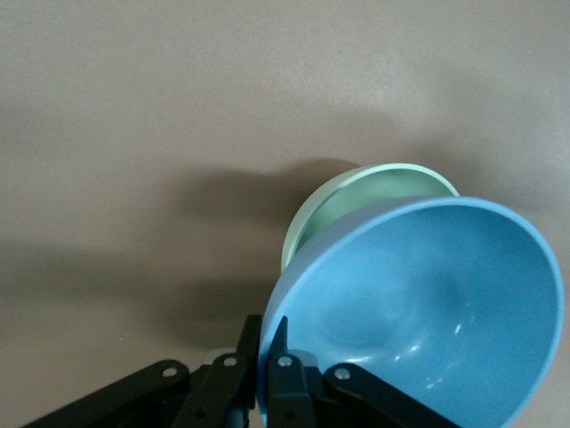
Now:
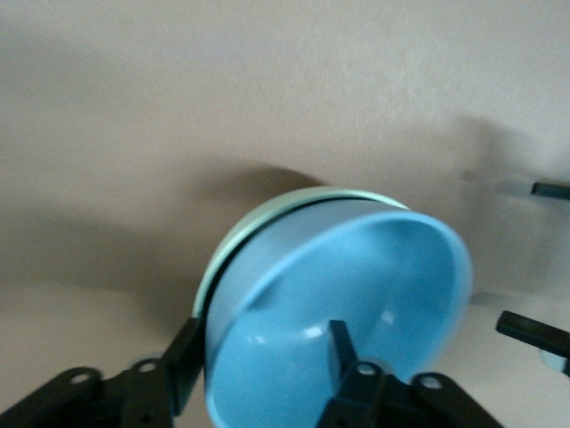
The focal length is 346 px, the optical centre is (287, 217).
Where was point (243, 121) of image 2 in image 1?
[257, 102]
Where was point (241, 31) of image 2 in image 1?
[251, 26]
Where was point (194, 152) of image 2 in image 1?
[217, 131]
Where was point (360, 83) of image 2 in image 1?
[350, 65]
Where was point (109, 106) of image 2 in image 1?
[145, 94]
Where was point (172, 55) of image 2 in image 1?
[196, 48]
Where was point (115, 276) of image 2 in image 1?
[152, 248]
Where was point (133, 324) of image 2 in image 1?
[168, 293]
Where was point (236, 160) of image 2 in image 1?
[252, 136]
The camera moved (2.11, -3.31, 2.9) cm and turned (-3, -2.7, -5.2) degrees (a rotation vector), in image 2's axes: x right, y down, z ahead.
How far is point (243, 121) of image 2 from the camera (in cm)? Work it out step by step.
Same point in image 1: (257, 102)
Lens distortion: small
Corrected for the turn = (257, 102) rotated by (3, 2.7, 5.2) degrees = (284, 80)
Shift in x = 284 - 243 = 41 px
Pixels from centre = 284 - 287 = -3 px
Depth = (focal length × move right - pixels from centre × move ahead) / shift = (346 × 2.11 - (-3) × 2.9) / 41 = (730.06 - (-8.7)) / 41 = 738.76 / 41 = 18.0 cm
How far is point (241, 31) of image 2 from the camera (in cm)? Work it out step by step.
Same point in image 1: (251, 26)
Lens distortion: small
Corrected for the turn = (251, 26) rotated by (3, 2.7, 5.2) degrees = (285, 0)
Shift in x = 285 - 241 = 44 px
Pixels from centre = 285 - 287 = -2 px
Depth = (focal length × move right - pixels from centre × move ahead) / shift = (346 × 2.11 - (-2) × 2.9) / 44 = (730.06 - (-5.8)) / 44 = 735.86 / 44 = 16.7 cm
